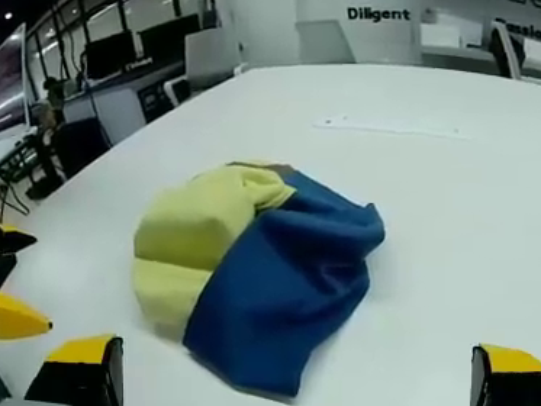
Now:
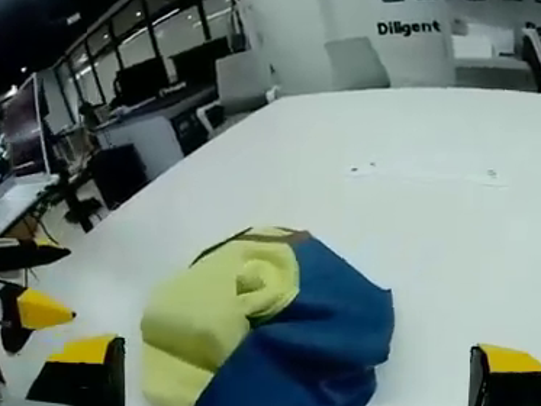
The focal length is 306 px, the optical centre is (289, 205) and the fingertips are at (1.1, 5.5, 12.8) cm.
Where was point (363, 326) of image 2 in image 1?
[355, 221]
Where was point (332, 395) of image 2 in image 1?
[333, 282]
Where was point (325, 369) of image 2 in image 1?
[325, 254]
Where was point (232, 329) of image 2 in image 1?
[237, 218]
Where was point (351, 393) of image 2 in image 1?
[349, 283]
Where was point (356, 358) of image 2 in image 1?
[352, 245]
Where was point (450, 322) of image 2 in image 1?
[428, 237]
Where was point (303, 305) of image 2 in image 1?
[301, 200]
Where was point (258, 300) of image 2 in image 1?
[262, 192]
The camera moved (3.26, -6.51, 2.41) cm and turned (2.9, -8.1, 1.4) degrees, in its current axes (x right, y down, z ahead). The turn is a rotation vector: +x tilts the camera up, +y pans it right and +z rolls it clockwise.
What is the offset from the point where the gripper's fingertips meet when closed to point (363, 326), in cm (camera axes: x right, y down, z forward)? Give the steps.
Match in image 1: (355, 221)
Lens distortion: too large to triangulate
Depth: about 20.5 cm
Right of the camera: about 5.3 cm
Down from the camera: about 8.7 cm
Offset = (right, down, depth) - fingertips = (5.3, 8.7, 20.5) - (1.1, 5.5, 12.8) = (4.2, 3.2, 7.7) cm
Between the fingers? no
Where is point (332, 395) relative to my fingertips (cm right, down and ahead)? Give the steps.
Match in image 1: (333, 282)
Lens distortion: too large to triangulate
Depth: about 18.4 cm
Right of the camera: about 3.0 cm
Down from the camera: about 13.3 cm
Offset = (right, down, depth) - fingertips = (3.0, 13.3, 18.4) - (1.1, 5.5, 12.8) = (1.9, 7.8, 5.6) cm
Between the fingers? no
